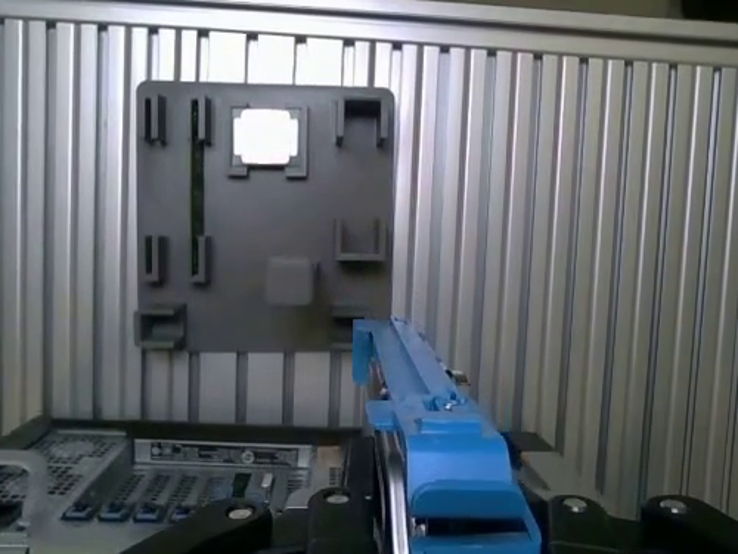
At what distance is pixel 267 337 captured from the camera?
47.3cm

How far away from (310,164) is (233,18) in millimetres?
135

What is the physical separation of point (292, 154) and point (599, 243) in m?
0.271

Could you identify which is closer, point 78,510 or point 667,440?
point 78,510

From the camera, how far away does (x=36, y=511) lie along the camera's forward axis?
1.096ft

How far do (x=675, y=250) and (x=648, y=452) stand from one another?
179mm

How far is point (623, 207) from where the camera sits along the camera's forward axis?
505 millimetres

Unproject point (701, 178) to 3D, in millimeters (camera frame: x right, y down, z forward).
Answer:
(291, -86, 509)

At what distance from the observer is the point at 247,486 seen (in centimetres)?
43.4

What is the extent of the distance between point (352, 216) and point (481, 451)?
367mm

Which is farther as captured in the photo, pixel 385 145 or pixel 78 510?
pixel 385 145

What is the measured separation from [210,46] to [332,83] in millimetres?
103

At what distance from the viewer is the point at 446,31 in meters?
0.488

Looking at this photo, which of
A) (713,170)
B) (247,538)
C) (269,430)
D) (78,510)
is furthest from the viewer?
(713,170)

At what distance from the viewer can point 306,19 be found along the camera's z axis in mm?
478

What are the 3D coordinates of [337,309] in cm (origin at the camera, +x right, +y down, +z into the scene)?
(-2.6, 2.6, 47.4)

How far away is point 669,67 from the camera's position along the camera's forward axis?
503 mm

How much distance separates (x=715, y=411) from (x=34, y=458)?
0.537 metres

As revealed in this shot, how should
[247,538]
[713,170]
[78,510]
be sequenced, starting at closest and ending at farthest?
[247,538]
[78,510]
[713,170]

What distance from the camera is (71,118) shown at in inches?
18.24

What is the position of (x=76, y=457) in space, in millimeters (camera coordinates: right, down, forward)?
(-212, 130, 417)

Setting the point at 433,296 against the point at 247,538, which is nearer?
the point at 247,538

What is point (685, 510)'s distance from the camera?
0.113 meters
